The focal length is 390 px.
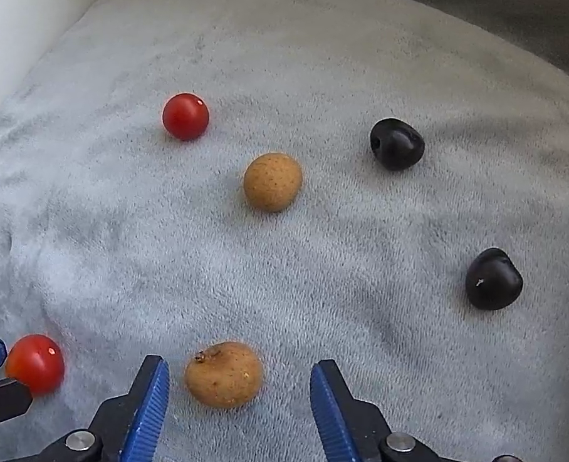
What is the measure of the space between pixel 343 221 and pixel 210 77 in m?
0.122

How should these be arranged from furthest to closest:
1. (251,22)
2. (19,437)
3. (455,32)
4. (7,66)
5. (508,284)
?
(7,66), (251,22), (455,32), (19,437), (508,284)

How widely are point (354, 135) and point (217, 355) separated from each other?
12.0 centimetres

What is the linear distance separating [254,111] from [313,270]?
0.307ft

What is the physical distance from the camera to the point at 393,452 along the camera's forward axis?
72 millimetres

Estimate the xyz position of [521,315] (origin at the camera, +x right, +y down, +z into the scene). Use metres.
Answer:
(0.102, 0.032, 0.140)

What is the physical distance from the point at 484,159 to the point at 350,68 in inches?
3.41

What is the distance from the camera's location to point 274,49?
216mm

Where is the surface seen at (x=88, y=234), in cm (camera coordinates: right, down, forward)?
(-10.7, 0.0, 19.3)

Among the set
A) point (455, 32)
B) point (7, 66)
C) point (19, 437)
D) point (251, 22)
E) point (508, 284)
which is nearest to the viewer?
point (508, 284)

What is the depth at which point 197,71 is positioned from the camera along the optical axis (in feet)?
0.728

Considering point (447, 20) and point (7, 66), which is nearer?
point (447, 20)

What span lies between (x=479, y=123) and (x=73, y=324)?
23.1cm

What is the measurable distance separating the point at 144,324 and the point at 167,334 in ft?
0.043

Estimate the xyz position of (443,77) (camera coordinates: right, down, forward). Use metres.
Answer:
(0.088, -0.084, 0.187)

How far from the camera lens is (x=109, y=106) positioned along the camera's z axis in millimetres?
230

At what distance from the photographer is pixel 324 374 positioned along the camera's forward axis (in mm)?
109

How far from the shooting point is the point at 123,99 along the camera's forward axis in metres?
0.229

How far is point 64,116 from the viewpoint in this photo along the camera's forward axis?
23.8 cm

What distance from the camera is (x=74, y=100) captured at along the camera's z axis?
0.242 metres

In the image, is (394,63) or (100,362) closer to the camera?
(100,362)

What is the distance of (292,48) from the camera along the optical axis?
0.702 feet

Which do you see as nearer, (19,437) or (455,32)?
(19,437)
